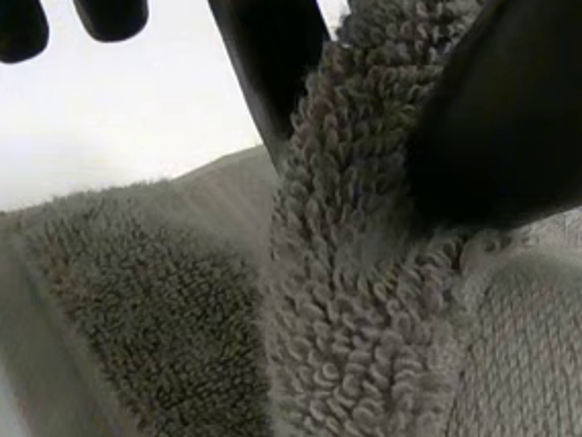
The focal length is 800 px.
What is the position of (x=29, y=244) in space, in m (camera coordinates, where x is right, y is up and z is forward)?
(-0.070, -0.007, 0.221)

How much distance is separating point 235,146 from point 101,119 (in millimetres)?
49

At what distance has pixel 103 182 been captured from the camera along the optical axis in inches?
10.11

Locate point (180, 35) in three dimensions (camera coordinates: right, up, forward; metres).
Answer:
(-0.046, 0.078, 0.353)

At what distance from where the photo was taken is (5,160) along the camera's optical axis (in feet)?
0.860

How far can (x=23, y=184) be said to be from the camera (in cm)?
25.2

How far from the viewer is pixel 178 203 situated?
0.793ft

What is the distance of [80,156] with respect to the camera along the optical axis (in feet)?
0.878

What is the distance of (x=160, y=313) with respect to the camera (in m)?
0.201

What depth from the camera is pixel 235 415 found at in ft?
0.581

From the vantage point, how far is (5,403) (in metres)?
0.182

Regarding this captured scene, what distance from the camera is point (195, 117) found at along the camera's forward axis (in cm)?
29.5

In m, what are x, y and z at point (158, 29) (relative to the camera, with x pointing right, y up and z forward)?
(-0.057, 0.081, 0.357)
